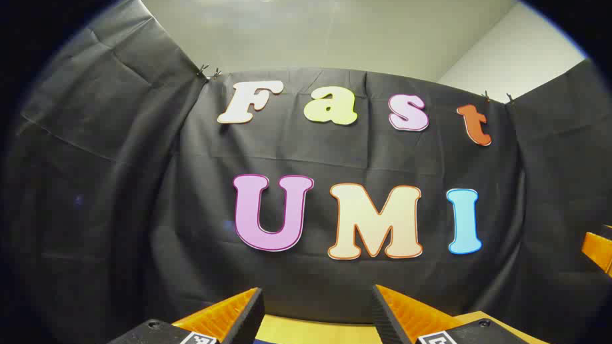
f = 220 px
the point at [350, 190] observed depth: 72 cm
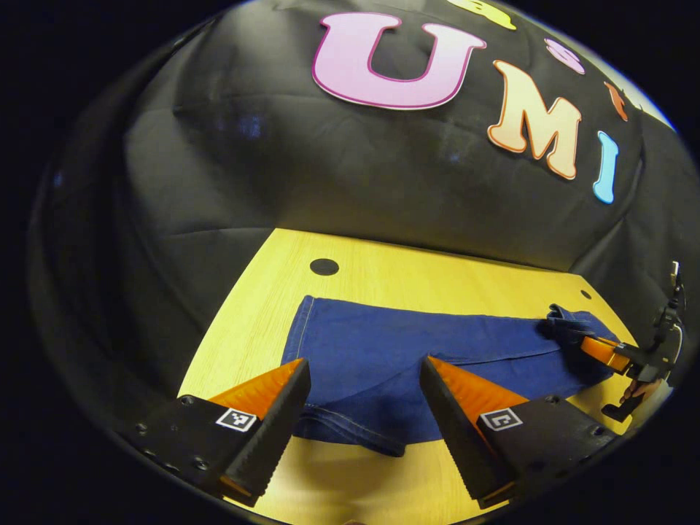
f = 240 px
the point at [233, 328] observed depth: 28 cm
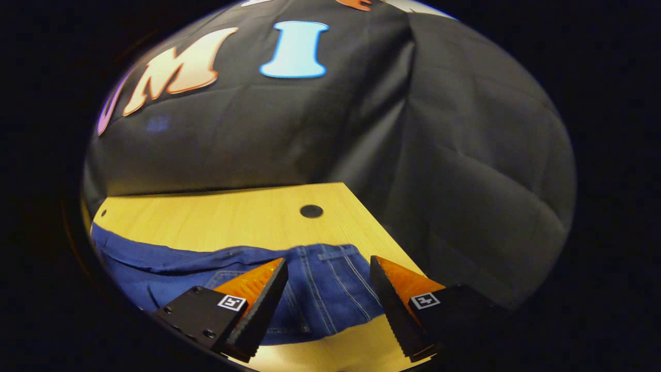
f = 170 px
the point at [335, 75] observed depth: 33 cm
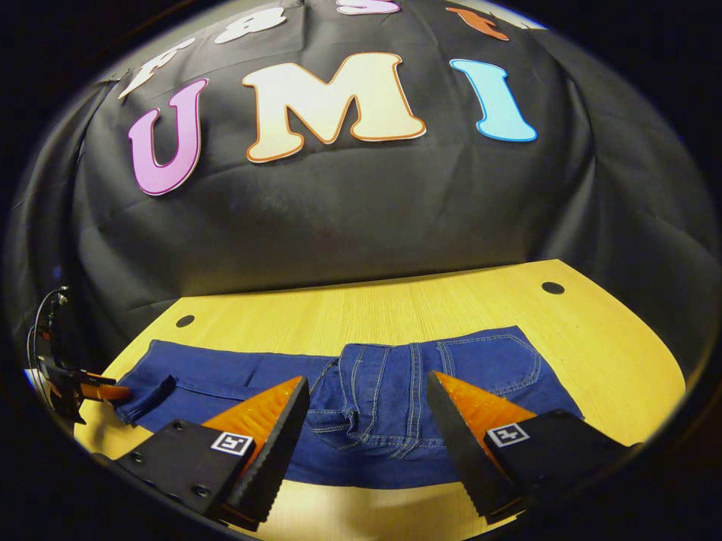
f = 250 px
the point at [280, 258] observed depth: 52 cm
